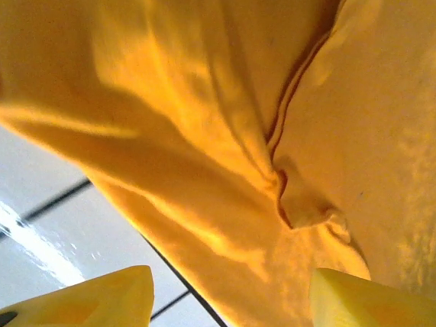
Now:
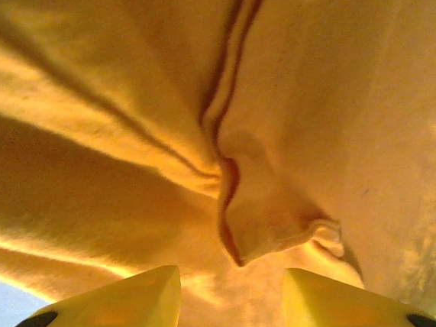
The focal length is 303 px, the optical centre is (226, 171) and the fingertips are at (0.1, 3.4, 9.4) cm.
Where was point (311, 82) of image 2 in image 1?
[322, 127]
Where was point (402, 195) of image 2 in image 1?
[388, 196]
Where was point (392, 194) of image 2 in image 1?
[381, 195]
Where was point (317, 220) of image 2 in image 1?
[330, 209]
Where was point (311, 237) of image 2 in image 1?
[326, 220]
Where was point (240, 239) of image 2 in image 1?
[289, 215]
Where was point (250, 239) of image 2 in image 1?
[295, 216]
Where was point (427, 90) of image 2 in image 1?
[393, 123]
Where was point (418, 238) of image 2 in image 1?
[408, 233]
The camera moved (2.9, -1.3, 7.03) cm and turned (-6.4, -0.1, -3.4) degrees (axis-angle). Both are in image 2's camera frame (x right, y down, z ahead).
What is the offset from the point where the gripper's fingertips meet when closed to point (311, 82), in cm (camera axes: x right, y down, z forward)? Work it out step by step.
Same point in image 1: (322, 127)
Lens distortion: small
Without the rotation = (322, 127) rotated by (6.4, 0.1, 3.4) degrees = (328, 98)
Disparity in x = 328 − 311 = 17 px
Pixels from centre = 328 − 226 = 102 px
Depth = (focal length × move right − pixels from centre × move ahead) / disparity = (303 × 2.9 − 102 × 7.03) / 17 = (878.7 − 717.06) / 17 = 161.64 / 17 = 9.5 cm
Right of the camera = (x − centre x) × depth / focal length = (311 − 226) × 9.5 / 303 = 2.7 cm
Down from the camera = (y − centre y) × depth / focal length = (82 − 171) × 9.5 / 303 = -2.8 cm
From the fingertips = (right, down, depth) − fingertips = (2.7, -2.8, 9.5) − (0.1, 3.4, 9.4) = (2.6, -6.2, 0.1) cm
Would closing now pinch that exact spot? no
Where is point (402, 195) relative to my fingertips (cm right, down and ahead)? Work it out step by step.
Same point in image 1: (388, 196)
Lens distortion: small
Without the rotation = (388, 196) rotated by (6.4, 0.1, 3.4) degrees = (387, 172)
Disparity in y = 172 − 195 = -23 px
Pixels from centre = 172 − 171 = 1 px
Depth = (focal length × move down − pixels from centre × move ahead) / disparity = (303 × (-1.3) − 1 × 7.03) / (-23) = (-393.9 − 7.03) / (-23) = -400.93 / (-23) = 17.4 cm
Right of the camera = (x − centre x) × depth / focal length = (402 − 226) × 17.4 / 303 = 10.1 cm
Down from the camera = (y − centre y) × depth / focal length = (195 − 171) × 17.4 / 303 = 1.4 cm
From the fingertips = (right, down, depth) − fingertips = (10.1, 1.4, 17.4) − (0.1, 3.4, 9.4) = (10.0, -2.0, 8.0) cm
Would closing now pinch that exact spot? no
